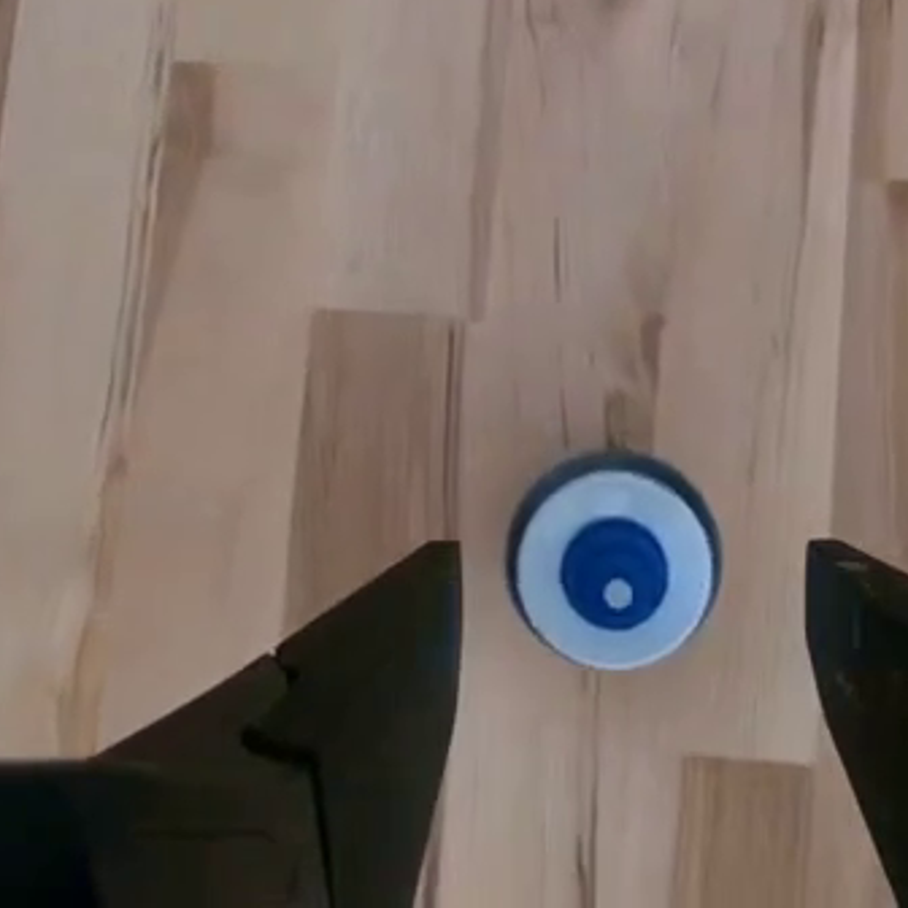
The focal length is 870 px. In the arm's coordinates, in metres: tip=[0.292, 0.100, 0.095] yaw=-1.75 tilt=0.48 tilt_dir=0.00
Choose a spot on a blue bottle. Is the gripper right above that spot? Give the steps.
Blue bottle: at (612, 563)
Spot straight below the gripper: (643, 571)
Gap right in the image ≈ -0.004 m
Gap up in the image ≈ 0.001 m
Image right, in the arm's axes = (cos(yaw), sin(yaw)) = (cos(-1.75), sin(-1.75)) = (-0.178, -0.984)
Image up, in the arm's axes = (-sin(yaw), cos(yaw)) = (0.984, -0.178)
Move = gap right × image right + gap up × image up = -0.004 × (-0.178, -0.984) + 0.001 × (0.984, -0.178) = (0.002, 0.004) m
New position = tip + move = (0.292, 0.100) + (0.002, 0.004) = (0.294, 0.104) m
Length of the move = √(0.002² + 0.004²) = 0.004 m
Lined up (within 0.02 m)? 0.004 < 0.02, so yes
